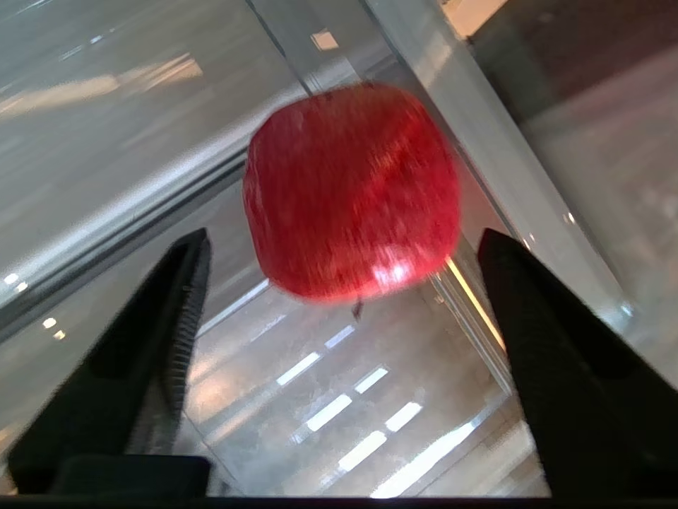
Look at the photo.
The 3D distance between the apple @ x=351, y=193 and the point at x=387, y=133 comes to 2.3 centimeters.
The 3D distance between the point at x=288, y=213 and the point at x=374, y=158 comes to 3.1 centimeters.
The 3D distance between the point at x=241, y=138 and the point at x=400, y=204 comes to 10.9 centimeters.
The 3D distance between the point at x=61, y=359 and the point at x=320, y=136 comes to 18.9 centimeters.
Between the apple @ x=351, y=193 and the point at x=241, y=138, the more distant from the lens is the point at x=241, y=138.
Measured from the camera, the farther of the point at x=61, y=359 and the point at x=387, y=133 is the point at x=61, y=359.
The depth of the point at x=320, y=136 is 14.0 centimeters.
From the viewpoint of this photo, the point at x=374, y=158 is 13.8 centimeters away.
